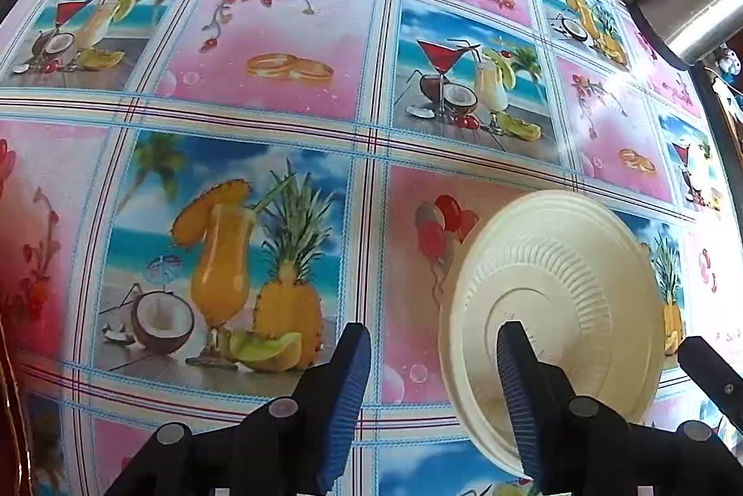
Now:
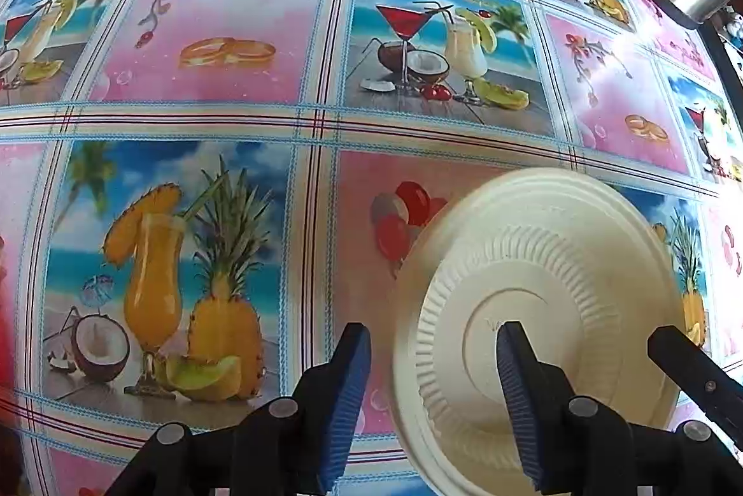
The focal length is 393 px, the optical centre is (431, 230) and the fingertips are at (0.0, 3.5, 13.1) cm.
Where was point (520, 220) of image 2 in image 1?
[535, 232]
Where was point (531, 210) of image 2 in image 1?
[546, 224]
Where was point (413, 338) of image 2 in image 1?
[448, 324]
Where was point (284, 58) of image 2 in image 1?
[341, 79]
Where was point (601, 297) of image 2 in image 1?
[597, 302]
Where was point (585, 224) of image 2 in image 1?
[587, 239]
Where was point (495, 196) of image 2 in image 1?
[517, 212]
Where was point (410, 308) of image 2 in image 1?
[447, 299]
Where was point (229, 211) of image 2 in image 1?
[296, 208]
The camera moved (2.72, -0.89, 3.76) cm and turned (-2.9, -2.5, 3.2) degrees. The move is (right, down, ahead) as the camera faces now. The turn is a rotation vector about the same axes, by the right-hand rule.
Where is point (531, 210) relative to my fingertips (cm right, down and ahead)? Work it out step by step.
Match in image 1: (546, 224)
Lens distortion: small
With the camera's turn undone = (546, 224) rotated by (2.9, 2.5, -3.2) degrees = (564, 197)
Shift in x = 564 - 531 = 33 px
Pixels from centre = 564 - 431 = 133 px
Depth = (focal length * move right - pixels from centre * move ahead) / shift = (393 * 2.72 - 133 * 3.76) / 33 = (1068.96 - 500.08) / 33 = 568.88 / 33 = 17.2 cm
Right of the camera = (x - centre x) * depth / focal length = (531 - 431) * 17.2 / 393 = 4.4 cm
Down from the camera = (y - centre y) * depth / focal length = (210 - 230) * 17.2 / 393 = -0.9 cm
Offset = (right, down, depth) - fingertips = (4.4, -0.9, 17.2) - (0.0, 3.5, 13.1) = (4.4, -4.4, 4.1) cm
Between the fingers? no
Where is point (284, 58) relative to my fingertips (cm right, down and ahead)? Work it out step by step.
Match in image 1: (341, 79)
Lens distortion: too large to triangulate
Estimated depth ~ 18.3 cm
Right of the camera ~ -7.8 cm
Down from the camera ~ -9.1 cm
Offset = (right, down, depth) - fingertips = (-7.8, -9.1, 18.3) - (0.0, 3.5, 13.1) = (-7.8, -12.6, 5.2) cm
Between the fingers? no
